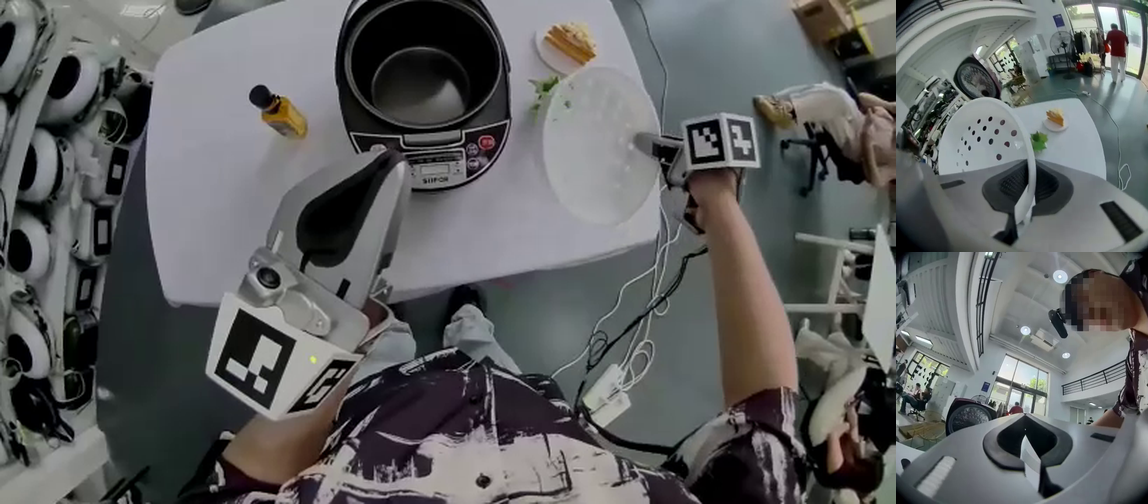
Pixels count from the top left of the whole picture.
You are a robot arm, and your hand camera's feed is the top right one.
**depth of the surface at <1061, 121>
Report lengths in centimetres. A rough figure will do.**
Its depth is about 33 cm.

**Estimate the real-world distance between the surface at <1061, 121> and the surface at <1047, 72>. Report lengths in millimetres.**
Around 3169 mm, point to point.

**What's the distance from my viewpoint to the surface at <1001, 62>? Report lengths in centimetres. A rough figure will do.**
The surface at <1001, 62> sits about 426 cm away.

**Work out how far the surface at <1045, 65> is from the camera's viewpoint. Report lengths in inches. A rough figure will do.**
The camera is 91 in from the surface at <1045, 65>.

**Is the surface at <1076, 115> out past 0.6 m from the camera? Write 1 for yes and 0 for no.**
0

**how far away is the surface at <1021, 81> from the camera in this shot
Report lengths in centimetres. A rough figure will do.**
About 318 cm.

